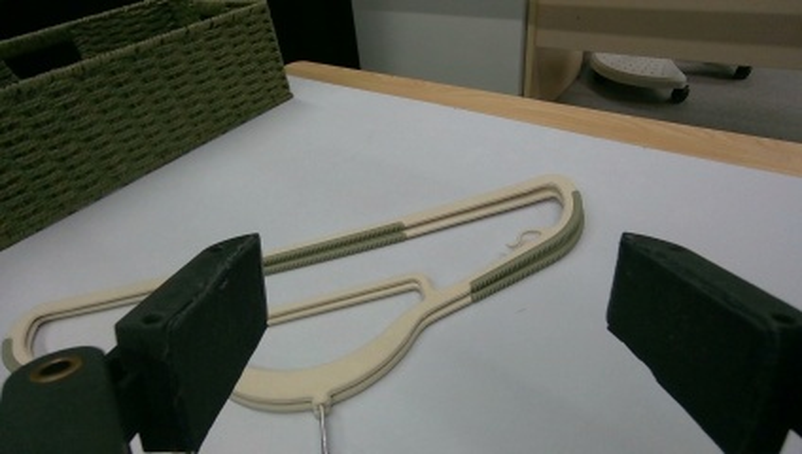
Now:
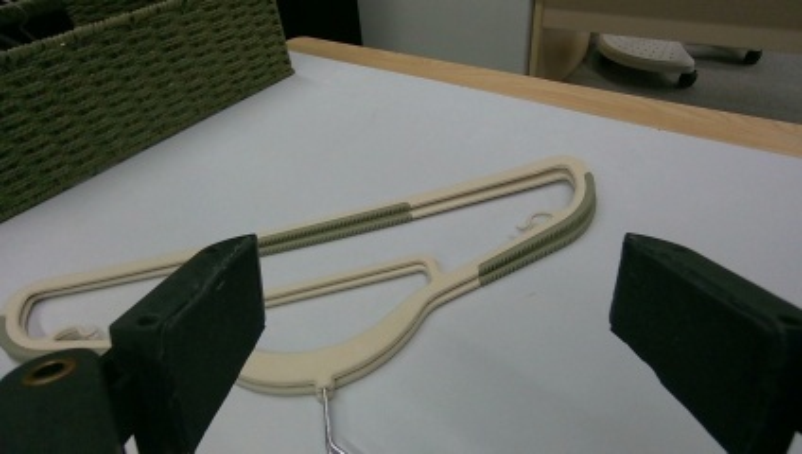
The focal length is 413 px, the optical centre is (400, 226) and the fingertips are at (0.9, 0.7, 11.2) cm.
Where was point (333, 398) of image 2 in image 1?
[329, 414]
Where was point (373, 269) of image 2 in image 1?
[367, 288]
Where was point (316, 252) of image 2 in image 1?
[312, 272]
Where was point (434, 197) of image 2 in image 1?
[428, 216]
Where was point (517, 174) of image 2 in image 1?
[507, 193]
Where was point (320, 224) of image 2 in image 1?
[316, 244]
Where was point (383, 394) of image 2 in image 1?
[378, 409]
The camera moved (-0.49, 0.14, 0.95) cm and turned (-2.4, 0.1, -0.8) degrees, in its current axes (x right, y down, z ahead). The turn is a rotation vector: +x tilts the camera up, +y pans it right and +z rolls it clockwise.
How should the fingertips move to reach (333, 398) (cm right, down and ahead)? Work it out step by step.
Match in image 1: (329, 414)
Lens distortion: small
Without the rotation = (329, 414) rotated by (2.4, -0.1, 0.8) degrees = (327, 393)
Disparity in x = 327 − 333 = -6 px, too small to triangulate
Depth by eye ≈ 20.9 cm
Right of the camera = (x − centre x) × depth ÷ focal length = (333 − 400) × 20.9 ÷ 413 = -3.4 cm
Down from the camera = (y − centre y) × depth ÷ focal length = (398 − 226) × 20.9 ÷ 413 = 8.7 cm
From the fingertips = (right, down, depth) − fingertips = (-3.4, 8.7, 20.9) − (0.9, 0.7, 11.2) = (-4.3, 8.0, 9.7) cm
Between the fingers? no
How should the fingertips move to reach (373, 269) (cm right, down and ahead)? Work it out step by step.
Match in image 1: (367, 288)
Lens distortion: small
Without the rotation = (367, 288) rotated by (2.4, -0.1, 0.8) degrees = (366, 270)
Disparity in x = 366 − 373 = -7 px, too small to triangulate
Depth by eye ≈ 26.6 cm
Right of the camera = (x − centre x) × depth ÷ focal length = (373 − 400) × 26.6 ÷ 413 = -1.7 cm
Down from the camera = (y − centre y) × depth ÷ focal length = (269 − 226) × 26.6 ÷ 413 = 2.8 cm
From the fingertips = (right, down, depth) − fingertips = (-1.7, 2.8, 26.6) − (0.9, 0.7, 11.2) = (-2.6, 2.1, 15.4) cm
Between the fingers? no
